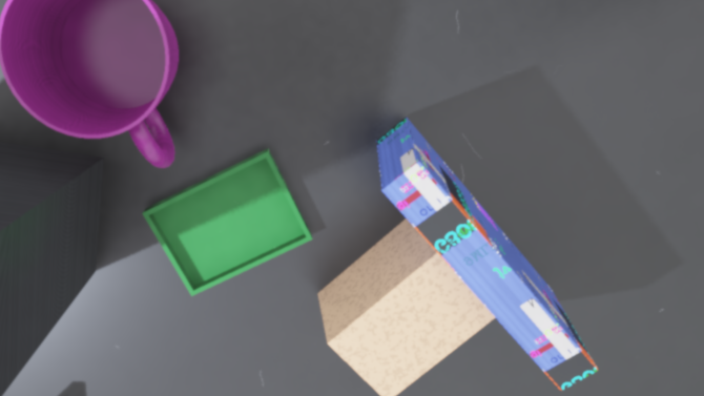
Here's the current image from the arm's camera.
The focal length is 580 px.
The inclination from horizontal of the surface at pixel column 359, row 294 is 90°.
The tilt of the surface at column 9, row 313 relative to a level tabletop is 90°.
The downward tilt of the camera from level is 73°.
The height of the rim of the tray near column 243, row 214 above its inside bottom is 0.9 centimetres.
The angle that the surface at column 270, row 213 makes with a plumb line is 90°.
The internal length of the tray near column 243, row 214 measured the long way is 8.6 centimetres.
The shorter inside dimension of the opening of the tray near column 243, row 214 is 6.0 centimetres.
